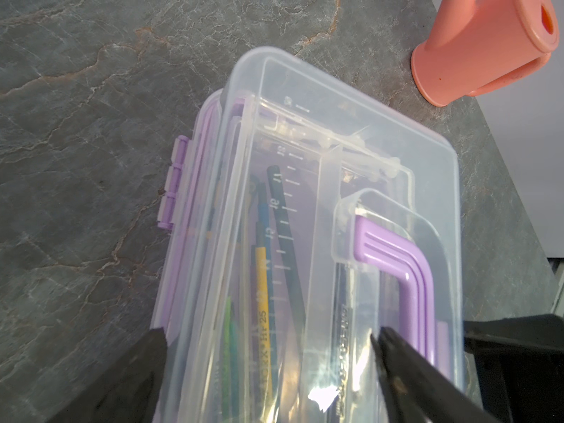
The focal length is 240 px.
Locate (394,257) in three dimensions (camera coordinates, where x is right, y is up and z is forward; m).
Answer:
(0.048, -0.019, 0.107)

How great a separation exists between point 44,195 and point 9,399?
117mm

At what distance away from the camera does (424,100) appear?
36.8 centimetres

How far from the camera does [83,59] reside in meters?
0.170

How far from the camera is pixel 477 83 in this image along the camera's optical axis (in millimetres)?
335

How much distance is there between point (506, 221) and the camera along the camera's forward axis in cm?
43.1

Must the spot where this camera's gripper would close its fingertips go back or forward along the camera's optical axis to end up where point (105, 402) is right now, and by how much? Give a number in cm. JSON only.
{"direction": "back", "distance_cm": 3.6}

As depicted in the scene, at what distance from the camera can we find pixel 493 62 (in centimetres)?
30.5

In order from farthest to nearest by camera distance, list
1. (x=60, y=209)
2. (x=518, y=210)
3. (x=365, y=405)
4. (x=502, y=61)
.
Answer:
1. (x=518, y=210)
2. (x=502, y=61)
3. (x=60, y=209)
4. (x=365, y=405)

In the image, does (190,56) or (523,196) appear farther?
(523,196)

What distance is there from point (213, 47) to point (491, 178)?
0.477 m

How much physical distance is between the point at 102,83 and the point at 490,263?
0.533 metres

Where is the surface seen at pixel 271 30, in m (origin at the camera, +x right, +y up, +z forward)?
(-0.013, 0.184, 0.255)

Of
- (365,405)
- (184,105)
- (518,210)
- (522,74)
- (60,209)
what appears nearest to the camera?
(365,405)

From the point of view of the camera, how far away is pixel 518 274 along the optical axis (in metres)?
0.426

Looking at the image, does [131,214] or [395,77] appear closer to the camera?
[131,214]

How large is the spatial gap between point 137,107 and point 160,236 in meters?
0.100

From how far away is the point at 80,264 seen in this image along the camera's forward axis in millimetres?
154

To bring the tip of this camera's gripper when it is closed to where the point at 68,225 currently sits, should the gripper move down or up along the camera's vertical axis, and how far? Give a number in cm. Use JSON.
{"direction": "up", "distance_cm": 4.0}

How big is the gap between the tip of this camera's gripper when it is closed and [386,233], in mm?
66

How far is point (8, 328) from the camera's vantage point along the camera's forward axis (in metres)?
0.134

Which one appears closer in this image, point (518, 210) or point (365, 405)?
point (365, 405)

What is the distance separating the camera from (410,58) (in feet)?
1.202

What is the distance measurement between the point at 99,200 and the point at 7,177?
5.3 centimetres

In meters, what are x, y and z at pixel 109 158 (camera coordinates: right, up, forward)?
(-0.131, 0.038, 0.170)

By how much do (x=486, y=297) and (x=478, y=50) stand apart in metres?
0.314

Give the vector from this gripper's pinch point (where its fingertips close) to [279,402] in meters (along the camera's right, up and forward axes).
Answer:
(0.005, -0.039, 0.023)
